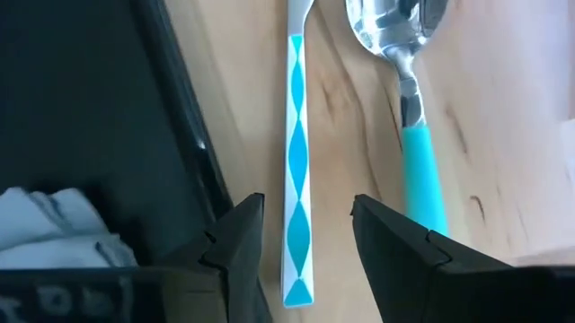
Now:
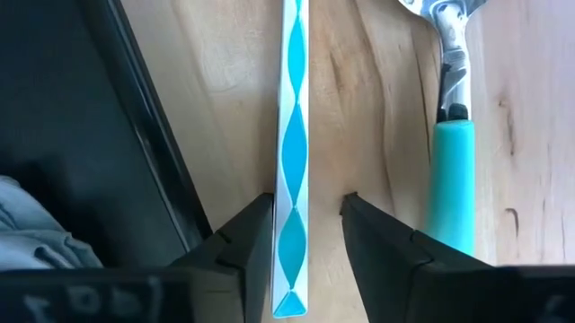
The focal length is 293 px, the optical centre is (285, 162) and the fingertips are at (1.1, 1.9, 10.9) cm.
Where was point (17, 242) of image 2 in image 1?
[70, 245]
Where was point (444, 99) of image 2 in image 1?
[406, 112]
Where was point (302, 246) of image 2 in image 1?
[307, 239]
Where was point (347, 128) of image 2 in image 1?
[338, 138]
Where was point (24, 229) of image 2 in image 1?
[77, 235]
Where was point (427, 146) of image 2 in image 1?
[400, 148]
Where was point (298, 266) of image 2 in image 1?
[304, 255]
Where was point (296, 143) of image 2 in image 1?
[299, 150]
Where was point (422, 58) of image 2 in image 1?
[388, 87]
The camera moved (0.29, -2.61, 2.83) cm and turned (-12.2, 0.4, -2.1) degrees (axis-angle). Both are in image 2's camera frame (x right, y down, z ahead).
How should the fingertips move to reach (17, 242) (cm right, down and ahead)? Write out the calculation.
Same point in image 1: (70, 245)
Lens distortion: small
With the camera's turn undone = (70, 245) rotated by (12.2, -0.4, 2.1) degrees = (72, 173)
Disparity in y = 173 - 242 = -69 px
Pixels from centre = 173 - 162 = 11 px
Depth = (focal length * move down - pixels from centre * move ahead) / disparity = (293 * (-2.61) - 11 * 2.83) / (-69) = (-764.73 - 31.13) / (-69) = -795.86 / (-69) = 11.5 cm
Right of the camera ≈ -10.7 cm
Down from the camera ≈ 3.2 cm
From the fingertips = (right, down, depth) - fingertips = (-10.7, 3.2, 11.5) - (1.1, 1.9, 10.9) = (-11.8, 1.3, 0.6) cm
Is that point where the fingertips would close? no
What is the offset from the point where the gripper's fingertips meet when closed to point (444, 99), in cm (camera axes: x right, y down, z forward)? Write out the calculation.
Same point in image 1: (406, 112)
Lens distortion: small
With the camera's turn undone = (406, 112) rotated by (12.2, -0.4, 2.1) degrees = (414, 49)
Disparity in y = 49 - 99 = -50 px
Pixels from centre = 49 - 162 = -113 px
Depth = (focal length * move down - pixels from centre * move ahead) / disparity = (293 * (-2.61) - (-113) * 2.83) / (-50) = (-764.73 - (-319.79)) / (-50) = -444.94 / (-50) = 8.9 cm
Right of the camera = (x - centre x) * depth / focal length = (444 - 285) * 8.9 / 293 = 4.8 cm
Down from the camera = (y - centre y) * depth / focal length = (99 - 162) * 8.9 / 293 = -1.9 cm
From the fingertips = (right, down, depth) - fingertips = (4.8, -1.9, 8.9) - (1.1, 1.9, 10.9) = (3.7, -3.8, -2.0) cm
Is that point where the fingertips would close? no
